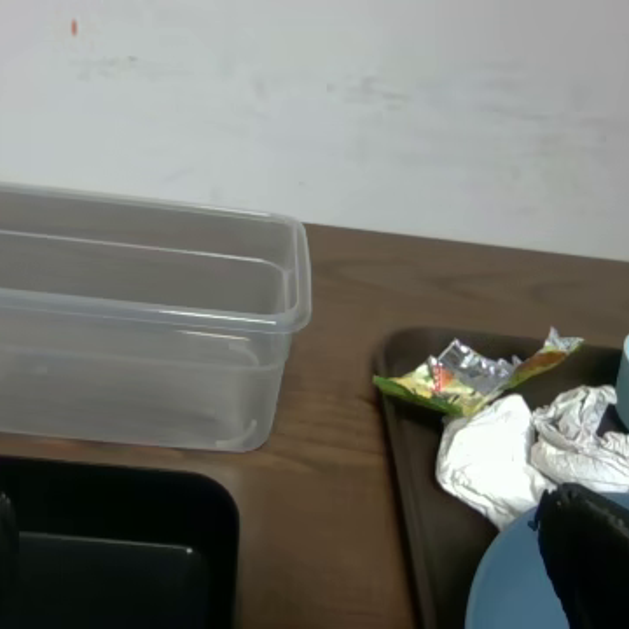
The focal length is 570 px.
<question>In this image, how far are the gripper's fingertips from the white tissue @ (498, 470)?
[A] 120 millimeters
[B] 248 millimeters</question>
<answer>[B] 248 millimeters</answer>
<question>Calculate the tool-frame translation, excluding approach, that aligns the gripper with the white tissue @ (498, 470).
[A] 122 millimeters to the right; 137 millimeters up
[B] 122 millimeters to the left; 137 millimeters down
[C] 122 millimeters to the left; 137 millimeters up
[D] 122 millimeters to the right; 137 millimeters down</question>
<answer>[D] 122 millimeters to the right; 137 millimeters down</answer>
